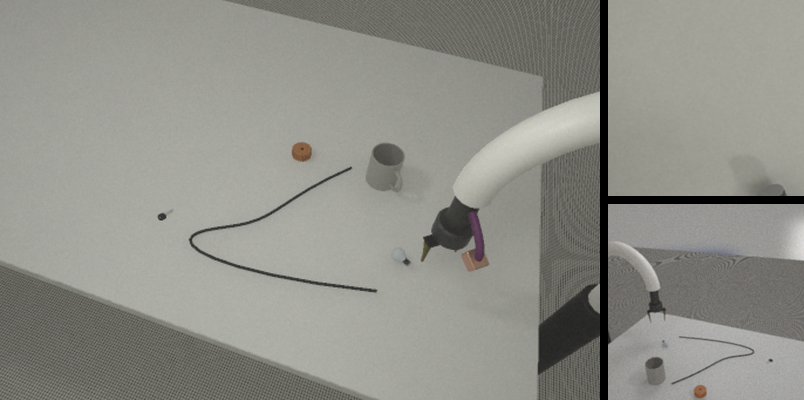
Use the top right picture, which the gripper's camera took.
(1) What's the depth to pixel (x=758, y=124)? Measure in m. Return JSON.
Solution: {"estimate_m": 0.228}
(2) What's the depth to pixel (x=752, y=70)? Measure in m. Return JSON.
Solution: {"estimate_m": 0.220}
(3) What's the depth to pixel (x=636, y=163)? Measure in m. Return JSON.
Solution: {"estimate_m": 0.243}
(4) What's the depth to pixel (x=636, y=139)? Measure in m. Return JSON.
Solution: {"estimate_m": 0.239}
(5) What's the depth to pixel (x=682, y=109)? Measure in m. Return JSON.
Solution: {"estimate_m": 0.231}
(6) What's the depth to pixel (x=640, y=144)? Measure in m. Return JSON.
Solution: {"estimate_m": 0.240}
